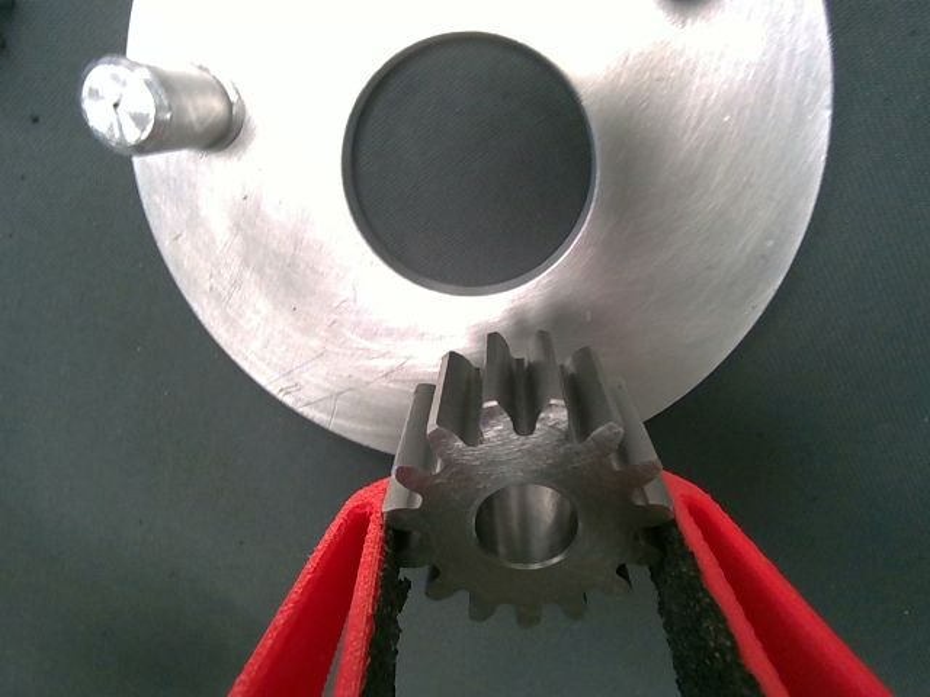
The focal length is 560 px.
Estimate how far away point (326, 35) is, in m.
0.100
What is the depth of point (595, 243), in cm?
11.4
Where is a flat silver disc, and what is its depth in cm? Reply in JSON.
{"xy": [698, 217], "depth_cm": 11.0}
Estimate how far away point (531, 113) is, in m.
0.107
